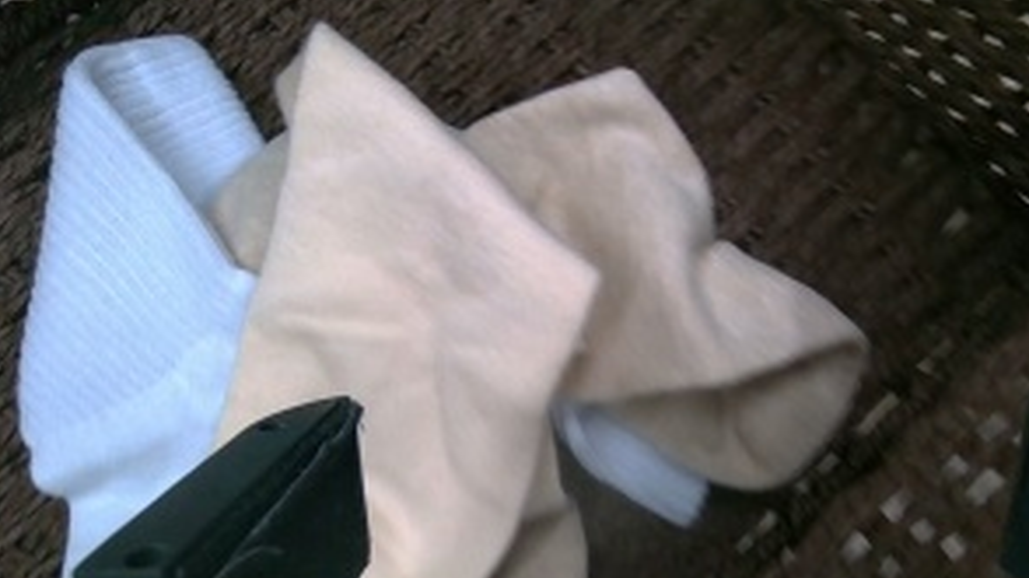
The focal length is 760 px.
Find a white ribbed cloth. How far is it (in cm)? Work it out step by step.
Position in the image: (141, 296)
Edge pixels: (30, 315), (234, 346)
Apparent span = √((234 − 30)² + (346 − 315)²) = 206 px
Real span ≈ 4.8 cm
Depth = focal length × real span ÷ apparent span = 760 × 4.8 ÷ 206 = 17.7 cm
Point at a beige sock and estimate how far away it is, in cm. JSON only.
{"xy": [425, 299], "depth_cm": 17.0}
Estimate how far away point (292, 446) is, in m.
0.080
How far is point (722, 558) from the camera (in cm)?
21.3
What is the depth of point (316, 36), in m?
0.165
